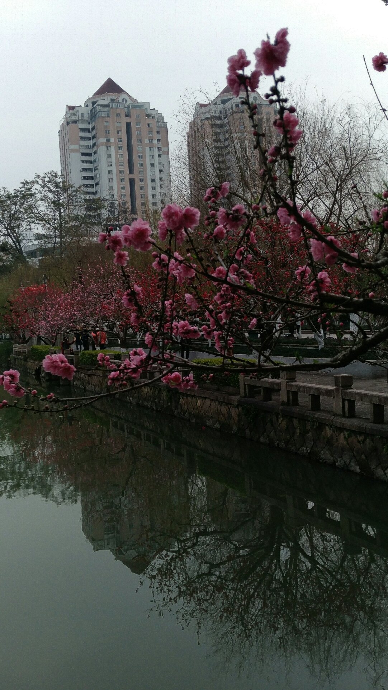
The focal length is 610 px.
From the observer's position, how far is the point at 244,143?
18156mm

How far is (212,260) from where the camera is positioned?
413cm

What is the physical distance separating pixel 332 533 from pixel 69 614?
11.7 feet

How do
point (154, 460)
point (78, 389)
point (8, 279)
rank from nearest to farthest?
point (154, 460), point (78, 389), point (8, 279)

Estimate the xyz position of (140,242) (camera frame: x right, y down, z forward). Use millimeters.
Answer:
(-322, -613, 3652)

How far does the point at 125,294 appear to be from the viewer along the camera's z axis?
4.18 meters

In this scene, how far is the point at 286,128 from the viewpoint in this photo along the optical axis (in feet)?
9.10

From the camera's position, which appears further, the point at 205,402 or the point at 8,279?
the point at 8,279

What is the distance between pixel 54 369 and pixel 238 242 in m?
1.65

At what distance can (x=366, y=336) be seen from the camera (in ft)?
12.7

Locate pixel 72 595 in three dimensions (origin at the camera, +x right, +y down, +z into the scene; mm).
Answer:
(-1275, 2624, 6375)

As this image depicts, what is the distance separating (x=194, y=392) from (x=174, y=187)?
9090mm

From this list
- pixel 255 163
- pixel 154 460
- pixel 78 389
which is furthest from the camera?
pixel 78 389

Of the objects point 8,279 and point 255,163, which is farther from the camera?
point 8,279

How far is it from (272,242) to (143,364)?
8.94 meters

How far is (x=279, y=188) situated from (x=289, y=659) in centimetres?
1313

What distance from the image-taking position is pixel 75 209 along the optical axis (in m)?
42.4

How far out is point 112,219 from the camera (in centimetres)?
4488

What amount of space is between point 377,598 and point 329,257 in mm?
4282

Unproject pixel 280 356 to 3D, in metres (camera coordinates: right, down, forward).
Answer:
(2.24, 0.30, 15.84)

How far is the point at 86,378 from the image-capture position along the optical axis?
23.1 meters

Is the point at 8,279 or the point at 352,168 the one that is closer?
the point at 352,168

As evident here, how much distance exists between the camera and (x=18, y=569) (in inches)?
278
